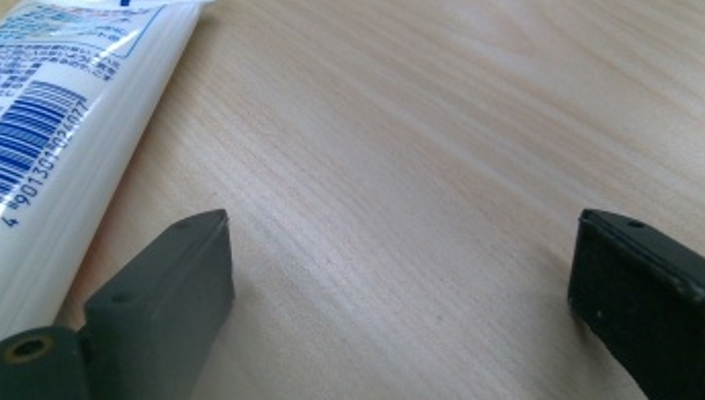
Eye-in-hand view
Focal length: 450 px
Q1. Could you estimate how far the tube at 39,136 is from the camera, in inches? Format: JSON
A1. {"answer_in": 3.7}

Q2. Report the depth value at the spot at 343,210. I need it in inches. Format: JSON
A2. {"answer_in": 4.5}

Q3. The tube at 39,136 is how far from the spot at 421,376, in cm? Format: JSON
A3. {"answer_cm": 9.5}

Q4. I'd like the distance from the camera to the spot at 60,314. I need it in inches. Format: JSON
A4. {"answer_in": 3.9}

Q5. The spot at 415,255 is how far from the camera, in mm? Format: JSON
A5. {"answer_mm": 109}

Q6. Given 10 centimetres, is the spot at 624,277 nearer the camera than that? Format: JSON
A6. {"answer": true}

